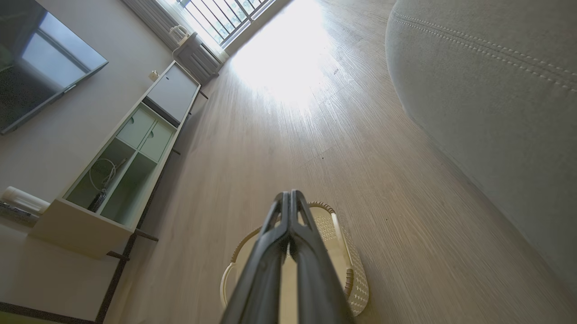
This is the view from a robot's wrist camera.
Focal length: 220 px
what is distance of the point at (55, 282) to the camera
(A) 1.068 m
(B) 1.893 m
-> (A) 1.068 m
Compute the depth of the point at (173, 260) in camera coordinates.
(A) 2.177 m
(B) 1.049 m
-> (B) 1.049 m
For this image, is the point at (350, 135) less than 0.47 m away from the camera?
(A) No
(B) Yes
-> (A) No
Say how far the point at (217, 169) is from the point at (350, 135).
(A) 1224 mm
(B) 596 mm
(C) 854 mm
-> (C) 854 mm
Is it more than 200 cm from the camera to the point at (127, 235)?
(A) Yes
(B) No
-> (B) No
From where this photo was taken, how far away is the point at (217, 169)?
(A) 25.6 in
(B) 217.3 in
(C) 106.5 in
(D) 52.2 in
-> (D) 52.2 in
